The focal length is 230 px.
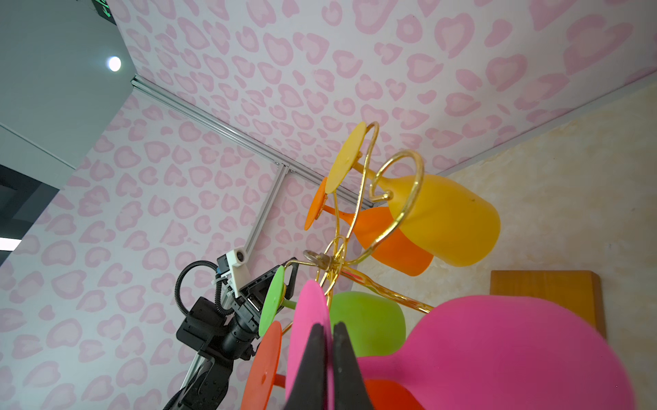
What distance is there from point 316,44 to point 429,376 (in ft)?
1.778

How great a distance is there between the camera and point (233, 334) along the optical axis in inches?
16.20

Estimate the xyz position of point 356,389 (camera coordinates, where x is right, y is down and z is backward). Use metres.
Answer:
(0.008, 0.046, -0.061)

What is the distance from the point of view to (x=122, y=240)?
692 mm

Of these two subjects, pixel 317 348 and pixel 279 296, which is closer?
pixel 317 348

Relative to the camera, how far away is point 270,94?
2.121ft

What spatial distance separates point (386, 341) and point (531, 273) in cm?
23.8

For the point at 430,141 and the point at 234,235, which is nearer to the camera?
the point at 430,141

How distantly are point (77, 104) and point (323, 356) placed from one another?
8.892ft

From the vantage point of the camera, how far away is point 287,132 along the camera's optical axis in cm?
76.8

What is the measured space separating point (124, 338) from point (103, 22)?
7.279 ft

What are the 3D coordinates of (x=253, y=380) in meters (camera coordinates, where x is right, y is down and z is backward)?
(-0.061, 0.137, -0.192)

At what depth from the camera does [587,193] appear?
32.4 centimetres

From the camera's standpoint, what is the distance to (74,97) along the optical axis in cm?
174.7

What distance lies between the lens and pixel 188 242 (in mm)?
752

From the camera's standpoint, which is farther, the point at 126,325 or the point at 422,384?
the point at 126,325

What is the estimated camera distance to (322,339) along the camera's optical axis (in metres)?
0.082
